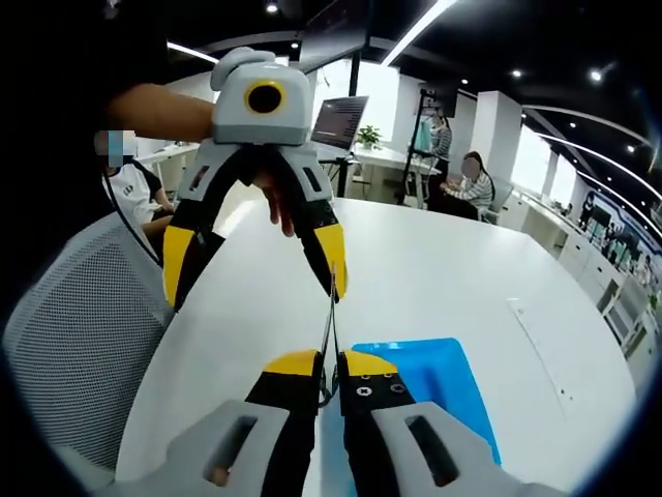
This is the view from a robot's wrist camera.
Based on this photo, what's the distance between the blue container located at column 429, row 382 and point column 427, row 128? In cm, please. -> 187
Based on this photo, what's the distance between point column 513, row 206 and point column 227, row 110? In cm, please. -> 341
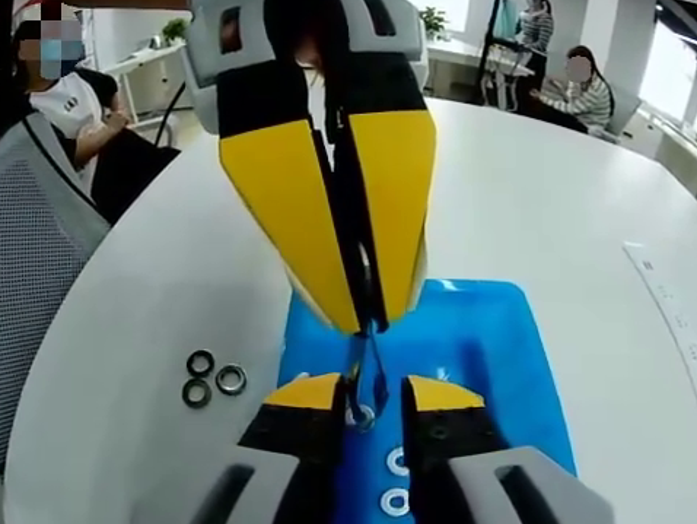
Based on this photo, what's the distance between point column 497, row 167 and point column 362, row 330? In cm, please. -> 38
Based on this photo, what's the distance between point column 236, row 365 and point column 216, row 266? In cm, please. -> 9
